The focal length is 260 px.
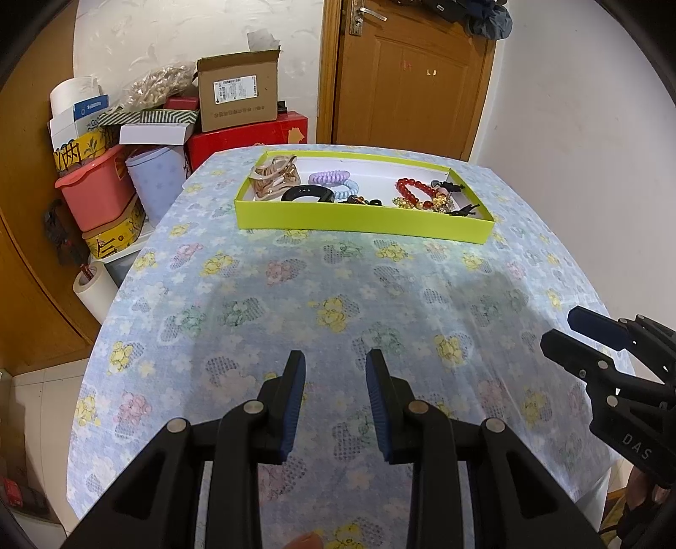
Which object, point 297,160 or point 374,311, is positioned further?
point 297,160

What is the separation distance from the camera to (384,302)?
0.199 metres

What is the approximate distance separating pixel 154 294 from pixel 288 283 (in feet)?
0.398

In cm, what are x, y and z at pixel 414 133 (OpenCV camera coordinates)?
(37.4, -73.3, 101.2)

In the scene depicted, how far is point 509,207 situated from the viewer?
0.352 m

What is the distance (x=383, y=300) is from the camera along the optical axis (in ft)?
0.658

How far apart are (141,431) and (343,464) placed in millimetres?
129

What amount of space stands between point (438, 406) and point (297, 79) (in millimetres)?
1045

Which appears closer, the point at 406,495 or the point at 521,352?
the point at 406,495

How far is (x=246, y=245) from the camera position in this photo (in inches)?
9.23

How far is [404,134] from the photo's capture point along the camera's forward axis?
1006 mm

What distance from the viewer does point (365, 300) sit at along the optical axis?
199mm

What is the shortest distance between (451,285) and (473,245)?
8.4 centimetres

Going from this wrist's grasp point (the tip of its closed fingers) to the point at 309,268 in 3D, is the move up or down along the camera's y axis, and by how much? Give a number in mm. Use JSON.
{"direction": "up", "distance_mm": 53}

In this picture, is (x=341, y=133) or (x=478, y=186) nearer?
(x=478, y=186)

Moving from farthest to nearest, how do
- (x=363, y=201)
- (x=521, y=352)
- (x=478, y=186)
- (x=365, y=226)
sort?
1. (x=478, y=186)
2. (x=363, y=201)
3. (x=365, y=226)
4. (x=521, y=352)

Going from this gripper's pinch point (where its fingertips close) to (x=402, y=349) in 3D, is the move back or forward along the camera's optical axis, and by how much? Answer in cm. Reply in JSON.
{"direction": "forward", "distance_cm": 4.2}

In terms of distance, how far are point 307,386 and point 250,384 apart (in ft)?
0.118

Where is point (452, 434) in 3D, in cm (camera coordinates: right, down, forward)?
(3.5, 4.3, 6.3)

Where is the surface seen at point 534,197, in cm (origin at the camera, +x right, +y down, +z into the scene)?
(99.1, -46.0, 94.5)

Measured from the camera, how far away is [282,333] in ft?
0.574

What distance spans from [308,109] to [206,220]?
0.840m

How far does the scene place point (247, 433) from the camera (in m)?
0.065

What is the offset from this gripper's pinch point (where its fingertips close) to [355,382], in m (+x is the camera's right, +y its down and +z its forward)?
(0.013, 0.023, 0.025)

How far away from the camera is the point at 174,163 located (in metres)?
0.580

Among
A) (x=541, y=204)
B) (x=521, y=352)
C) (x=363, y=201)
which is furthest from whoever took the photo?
(x=541, y=204)

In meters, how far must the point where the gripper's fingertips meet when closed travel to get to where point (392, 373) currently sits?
0.052
